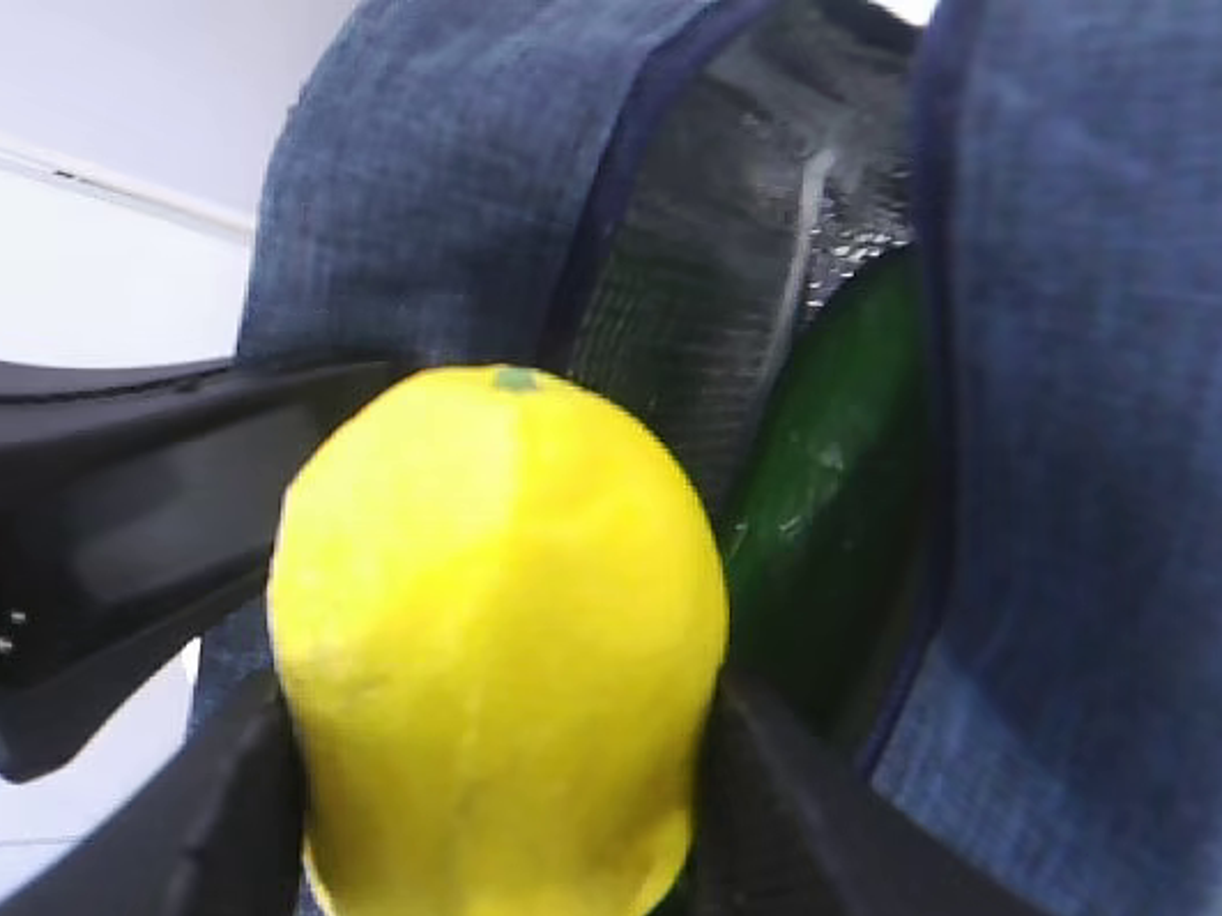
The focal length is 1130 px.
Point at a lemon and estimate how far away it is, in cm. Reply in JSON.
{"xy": [502, 608], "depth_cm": 10.2}
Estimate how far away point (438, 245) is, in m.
0.161
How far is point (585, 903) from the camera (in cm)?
11.3
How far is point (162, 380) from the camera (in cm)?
17.4
